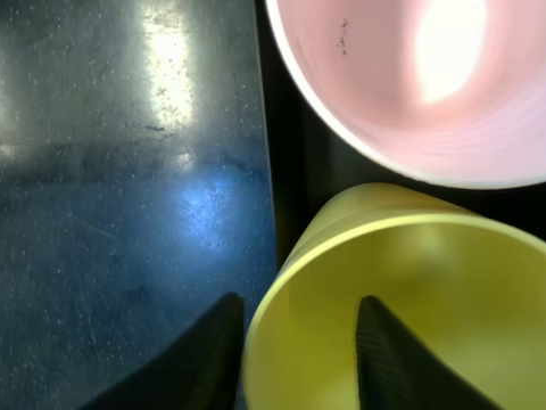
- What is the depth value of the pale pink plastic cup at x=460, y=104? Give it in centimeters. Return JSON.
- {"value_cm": 12.7}
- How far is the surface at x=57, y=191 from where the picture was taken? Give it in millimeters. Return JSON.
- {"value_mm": 167}
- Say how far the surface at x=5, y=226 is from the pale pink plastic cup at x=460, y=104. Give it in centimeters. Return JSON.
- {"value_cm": 20.0}
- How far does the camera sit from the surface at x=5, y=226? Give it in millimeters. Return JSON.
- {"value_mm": 172}
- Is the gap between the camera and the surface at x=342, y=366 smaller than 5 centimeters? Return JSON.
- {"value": false}
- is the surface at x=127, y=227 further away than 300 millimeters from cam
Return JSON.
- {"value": false}
